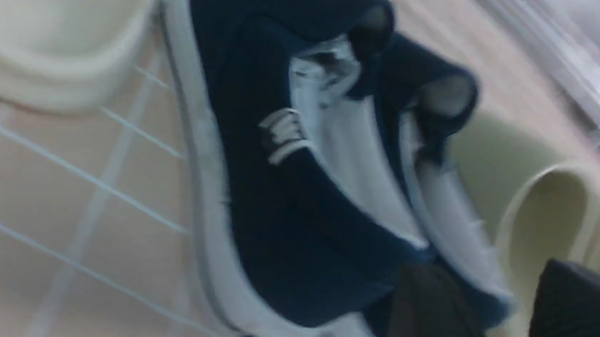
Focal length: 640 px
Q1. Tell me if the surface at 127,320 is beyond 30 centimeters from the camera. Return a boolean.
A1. false

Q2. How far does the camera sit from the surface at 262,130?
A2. 26.9 centimeters

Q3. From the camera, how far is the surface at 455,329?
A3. 9.6 centimeters

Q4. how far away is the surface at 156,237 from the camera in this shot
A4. 26.7 centimeters

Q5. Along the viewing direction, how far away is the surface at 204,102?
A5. 30.3 centimeters

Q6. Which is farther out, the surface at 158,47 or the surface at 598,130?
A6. the surface at 598,130

